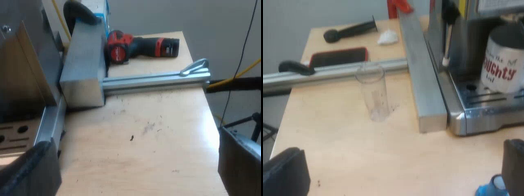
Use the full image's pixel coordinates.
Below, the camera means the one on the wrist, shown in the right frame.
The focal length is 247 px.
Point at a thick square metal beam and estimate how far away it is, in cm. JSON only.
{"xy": [420, 73], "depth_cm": 51.1}
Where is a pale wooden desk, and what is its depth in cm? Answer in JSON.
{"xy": [345, 139], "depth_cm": 47.3}
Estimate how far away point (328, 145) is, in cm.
46.6
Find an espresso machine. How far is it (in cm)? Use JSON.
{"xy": [458, 82], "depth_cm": 47.4}
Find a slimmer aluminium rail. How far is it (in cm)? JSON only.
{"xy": [336, 72], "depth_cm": 57.7}
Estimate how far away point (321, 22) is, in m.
1.07
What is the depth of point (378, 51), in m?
0.66
